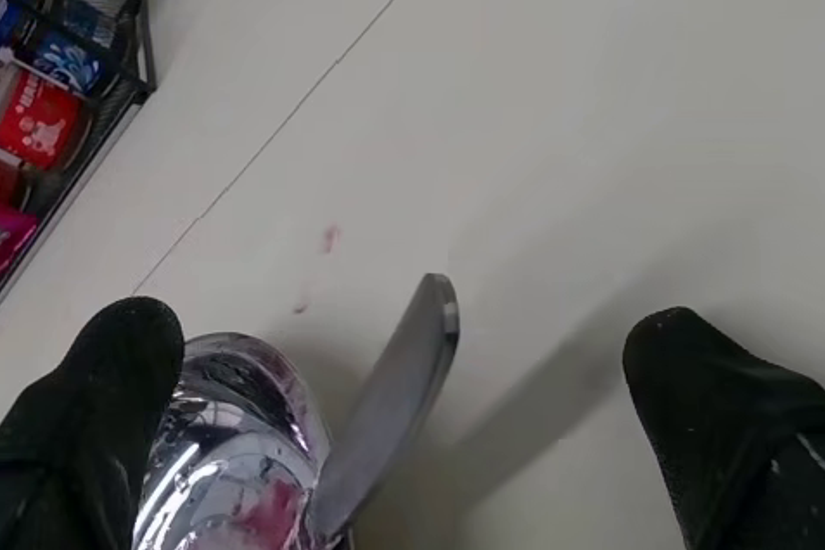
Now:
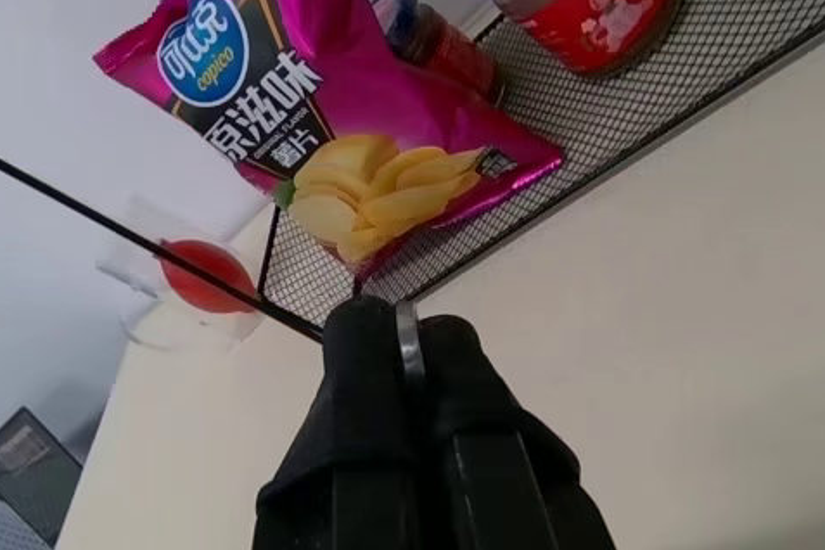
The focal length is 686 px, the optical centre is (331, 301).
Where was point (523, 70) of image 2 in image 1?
[39, 174]
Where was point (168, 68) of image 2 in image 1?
out of view
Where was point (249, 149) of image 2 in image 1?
out of view
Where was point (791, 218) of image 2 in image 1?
[99, 230]
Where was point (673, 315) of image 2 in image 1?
[60, 298]
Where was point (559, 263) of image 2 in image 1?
[31, 289]
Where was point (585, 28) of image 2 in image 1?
[26, 142]
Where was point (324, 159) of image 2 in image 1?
out of view
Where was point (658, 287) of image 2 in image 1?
[58, 285]
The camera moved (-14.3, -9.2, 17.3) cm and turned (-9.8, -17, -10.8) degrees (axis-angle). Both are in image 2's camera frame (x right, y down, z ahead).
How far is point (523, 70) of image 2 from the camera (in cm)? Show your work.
Same point in image 1: (39, 174)
Lens distortion: small
Corrected for the turn = (39, 174) rotated by (9.8, 17, 10.8) degrees = (287, 28)
Disparity in x = 287 - 523 = -236 px
Pixels from centre = 287 - 331 = -44 px
Depth = (focal length * move right - pixels from centre * move ahead) / disparity = (686 * (-14.3) - (-44) * 17.3) / (-236) = (-9809.8 - (-761.2)) / (-236) = -9048.6 / (-236) = 38.3 cm
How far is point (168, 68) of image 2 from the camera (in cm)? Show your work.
Same point in image 1: out of view, so can't triangulate
Depth by eye ~ 30.2 cm
